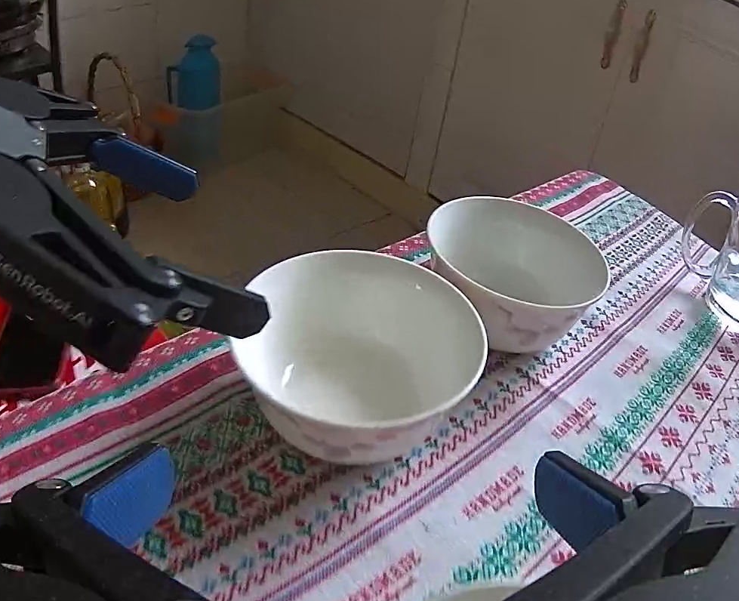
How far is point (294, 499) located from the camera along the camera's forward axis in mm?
234

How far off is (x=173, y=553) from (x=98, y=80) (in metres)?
1.548

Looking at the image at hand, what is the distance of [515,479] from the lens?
0.837 feet

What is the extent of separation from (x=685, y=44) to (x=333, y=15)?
36.86 inches

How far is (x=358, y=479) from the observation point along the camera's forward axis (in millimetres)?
246

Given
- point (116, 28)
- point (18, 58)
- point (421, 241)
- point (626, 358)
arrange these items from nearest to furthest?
point (626, 358) → point (421, 241) → point (18, 58) → point (116, 28)

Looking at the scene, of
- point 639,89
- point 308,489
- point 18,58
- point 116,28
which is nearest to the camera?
point 308,489

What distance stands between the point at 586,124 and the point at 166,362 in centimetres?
97.6

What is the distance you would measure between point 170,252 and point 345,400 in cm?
109.7

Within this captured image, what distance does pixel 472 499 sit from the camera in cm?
24.5

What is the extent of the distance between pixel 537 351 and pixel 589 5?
88.2cm

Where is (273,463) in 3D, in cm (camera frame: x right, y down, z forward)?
(-4.3, 7.4, 24.6)

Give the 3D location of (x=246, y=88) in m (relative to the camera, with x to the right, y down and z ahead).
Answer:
(-0.393, -0.687, 1.704)

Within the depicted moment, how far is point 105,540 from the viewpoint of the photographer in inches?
2.95

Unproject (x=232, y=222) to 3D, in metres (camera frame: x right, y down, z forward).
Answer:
(-0.343, -0.199, 1.385)

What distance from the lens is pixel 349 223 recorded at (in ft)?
4.735

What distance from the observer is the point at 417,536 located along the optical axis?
0.743 feet

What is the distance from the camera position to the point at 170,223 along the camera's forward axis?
1350 millimetres

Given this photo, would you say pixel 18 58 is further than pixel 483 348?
Yes

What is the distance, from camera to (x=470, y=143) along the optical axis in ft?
4.063

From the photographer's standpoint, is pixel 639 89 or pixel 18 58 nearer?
pixel 639 89

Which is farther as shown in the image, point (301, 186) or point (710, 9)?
point (301, 186)

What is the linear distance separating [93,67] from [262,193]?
61.2cm
